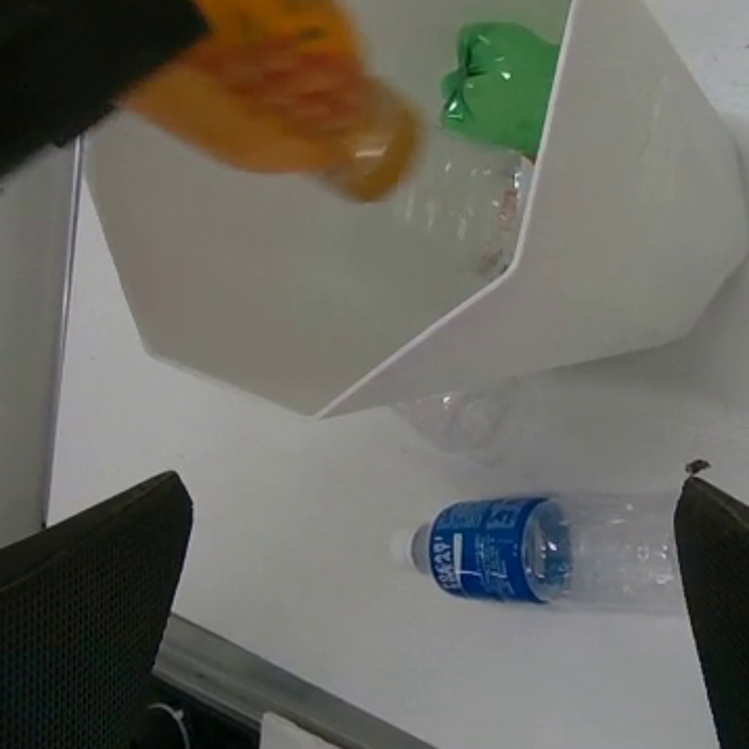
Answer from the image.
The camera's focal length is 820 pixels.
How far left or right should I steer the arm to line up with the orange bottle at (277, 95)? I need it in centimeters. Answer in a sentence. Seen from the wrist camera, the orange bottle at (277, 95) is offset from the fingertips by 4.7 cm left.
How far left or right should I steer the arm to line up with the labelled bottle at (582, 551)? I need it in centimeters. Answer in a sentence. Seen from the wrist camera, the labelled bottle at (582, 551) is offset from the fingertips by 7.9 cm right.
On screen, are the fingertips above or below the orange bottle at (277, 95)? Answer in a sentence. The fingertips appear below the orange bottle at (277, 95) in the photo.
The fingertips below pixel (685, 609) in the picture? No.
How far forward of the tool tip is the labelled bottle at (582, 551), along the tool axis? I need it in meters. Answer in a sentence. The forward offset of the labelled bottle at (582, 551) from the gripper's fingertips along the tool axis is 0.169 m.
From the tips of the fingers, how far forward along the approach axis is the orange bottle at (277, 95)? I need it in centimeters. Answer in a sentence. Along the gripper's pointing direction, the orange bottle at (277, 95) lies ahead of the fingertips by 12.7 cm.
